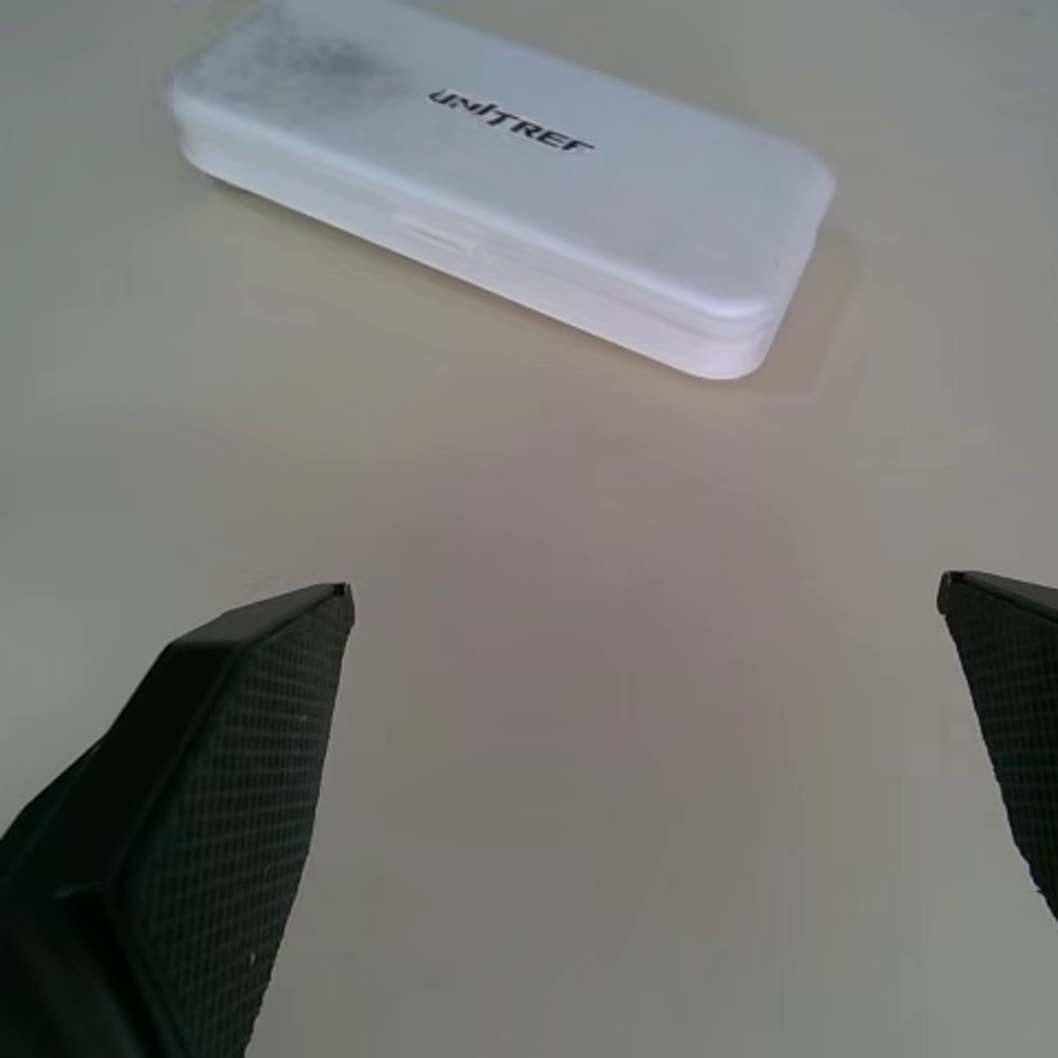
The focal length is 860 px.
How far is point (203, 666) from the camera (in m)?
0.070
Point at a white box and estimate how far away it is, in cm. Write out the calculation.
Pixel: (501, 177)
Edge pixels: (207, 45), (799, 282)
Apparent size = √((799 − 207)² + (282 − 45)²) = 638 px
Real size ≈ 17.9 cm
Depth = focal length × real size / apparent size = 860 × 17.9 / 638 = 24.1 cm
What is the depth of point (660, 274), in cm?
21.2
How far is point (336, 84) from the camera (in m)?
0.235
